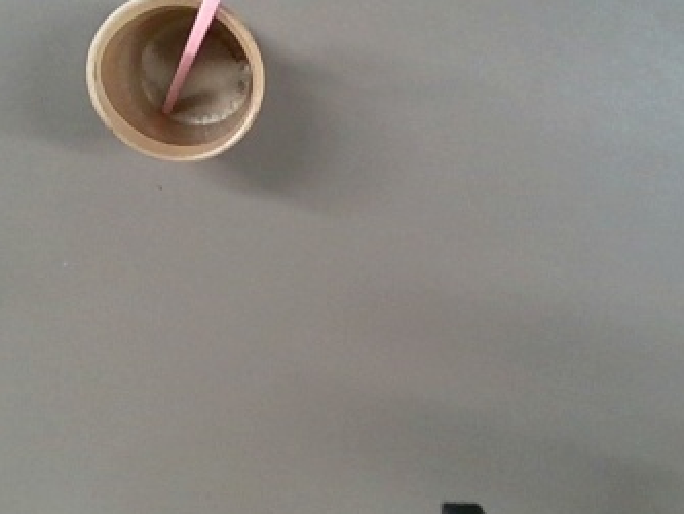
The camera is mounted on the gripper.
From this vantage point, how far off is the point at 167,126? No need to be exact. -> 0.45 m.
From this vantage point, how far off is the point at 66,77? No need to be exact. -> 0.48 m.
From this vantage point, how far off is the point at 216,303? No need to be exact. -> 0.53 m.
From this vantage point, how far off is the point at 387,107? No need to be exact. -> 0.50 m.
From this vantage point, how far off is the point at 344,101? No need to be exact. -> 0.50 m.
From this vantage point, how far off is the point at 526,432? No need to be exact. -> 0.57 m.
